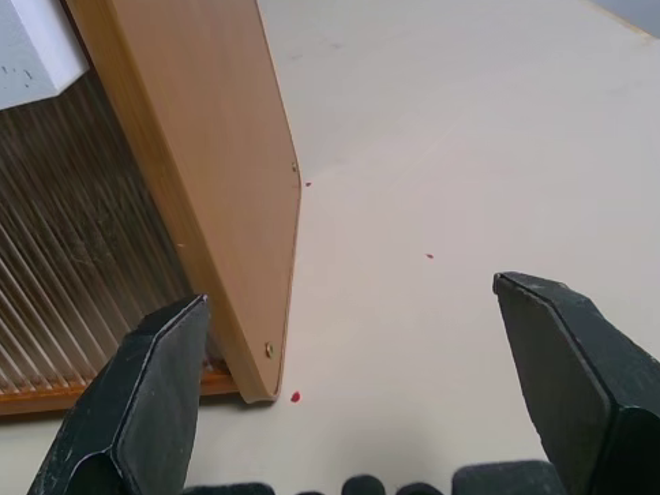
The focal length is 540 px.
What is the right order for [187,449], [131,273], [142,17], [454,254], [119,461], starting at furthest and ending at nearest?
[454,254], [131,273], [142,17], [187,449], [119,461]

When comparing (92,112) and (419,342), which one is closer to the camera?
(92,112)

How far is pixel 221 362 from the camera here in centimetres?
17.0

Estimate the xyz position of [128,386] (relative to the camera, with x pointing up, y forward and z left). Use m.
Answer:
(-0.019, 0.072, 0.028)

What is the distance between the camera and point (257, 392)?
0.556 ft

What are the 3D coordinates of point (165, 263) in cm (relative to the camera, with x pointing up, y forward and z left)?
(-0.5, 14.9, 4.7)

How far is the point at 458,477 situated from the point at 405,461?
0.322 ft

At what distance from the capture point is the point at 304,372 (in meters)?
0.190

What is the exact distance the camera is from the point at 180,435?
83 millimetres

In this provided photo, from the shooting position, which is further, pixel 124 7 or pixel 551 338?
pixel 124 7

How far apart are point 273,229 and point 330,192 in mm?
74

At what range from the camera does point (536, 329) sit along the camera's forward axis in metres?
0.089

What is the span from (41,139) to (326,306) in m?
0.123

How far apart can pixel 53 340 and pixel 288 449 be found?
8.5 cm

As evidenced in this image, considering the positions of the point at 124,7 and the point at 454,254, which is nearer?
the point at 124,7

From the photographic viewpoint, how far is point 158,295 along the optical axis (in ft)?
0.513

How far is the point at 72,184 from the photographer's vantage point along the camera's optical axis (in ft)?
0.445

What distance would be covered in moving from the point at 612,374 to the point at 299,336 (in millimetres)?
144

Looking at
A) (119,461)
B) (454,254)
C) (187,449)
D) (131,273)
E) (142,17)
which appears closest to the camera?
(119,461)

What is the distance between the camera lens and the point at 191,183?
5.12 inches

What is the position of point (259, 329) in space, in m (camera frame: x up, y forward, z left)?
(-0.027, 0.173, 0.023)

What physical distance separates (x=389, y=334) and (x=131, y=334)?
0.127 metres

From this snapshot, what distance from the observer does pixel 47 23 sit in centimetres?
10.7
